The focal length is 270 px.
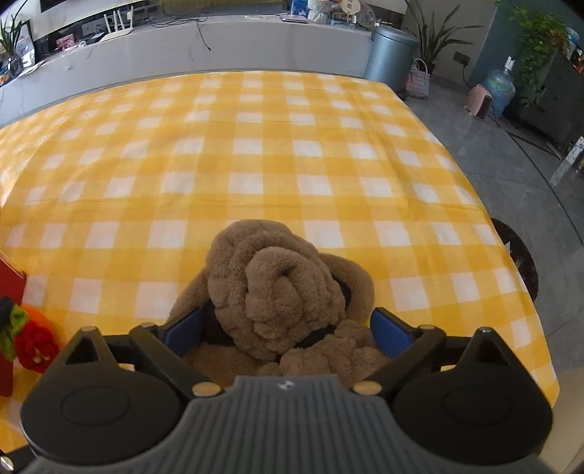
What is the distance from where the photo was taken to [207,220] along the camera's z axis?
20.5cm

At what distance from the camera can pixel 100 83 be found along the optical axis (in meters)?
1.081

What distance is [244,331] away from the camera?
115mm

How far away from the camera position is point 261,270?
0.373ft

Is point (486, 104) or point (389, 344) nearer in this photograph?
point (389, 344)

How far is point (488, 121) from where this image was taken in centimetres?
143.7

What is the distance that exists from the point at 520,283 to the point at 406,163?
18.6cm

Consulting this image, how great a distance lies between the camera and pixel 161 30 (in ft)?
3.099

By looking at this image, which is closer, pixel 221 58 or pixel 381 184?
pixel 381 184

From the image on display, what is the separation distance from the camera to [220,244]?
0.414 ft

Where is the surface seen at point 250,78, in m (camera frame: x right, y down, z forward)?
(-0.055, -0.248, 0.348)

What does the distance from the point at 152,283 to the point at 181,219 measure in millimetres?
57

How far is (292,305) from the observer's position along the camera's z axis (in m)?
0.114

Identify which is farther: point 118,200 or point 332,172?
point 332,172

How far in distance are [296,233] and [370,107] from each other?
0.251 m

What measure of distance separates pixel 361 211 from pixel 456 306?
11.3 centimetres

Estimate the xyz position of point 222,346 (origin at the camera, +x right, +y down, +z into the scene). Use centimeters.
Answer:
(-3.2, 4.8, 12.3)
